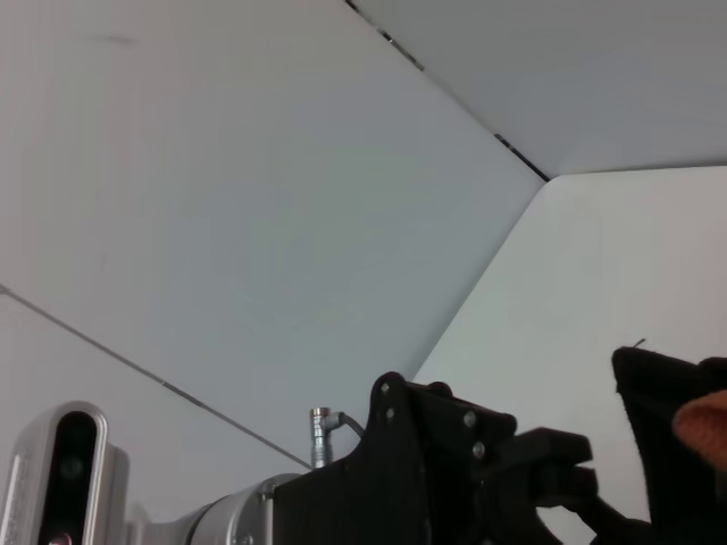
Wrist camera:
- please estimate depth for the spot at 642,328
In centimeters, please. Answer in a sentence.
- Relative to the camera, the spot at 642,328 sits at a depth of 50.3 centimeters.
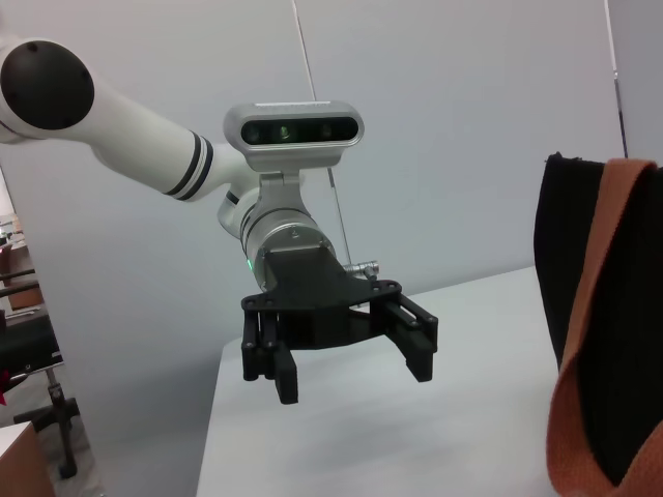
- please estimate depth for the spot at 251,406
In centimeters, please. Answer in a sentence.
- Relative to the camera, the spot at 251,406 sits at a depth of 59.5 centimeters.
